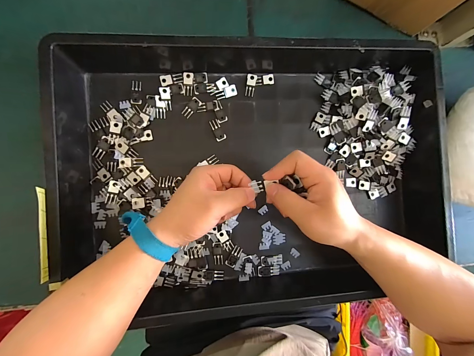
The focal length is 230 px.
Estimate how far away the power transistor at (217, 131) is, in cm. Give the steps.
Endpoints: (213, 119), (222, 140)
Real size ≈ 3.7 cm
Apparent size = √((222 − 213)² + (140 − 119)²) = 23 px
Depth = focal length × real size / apparent size = 230 × 3.7 / 23 = 37.0 cm
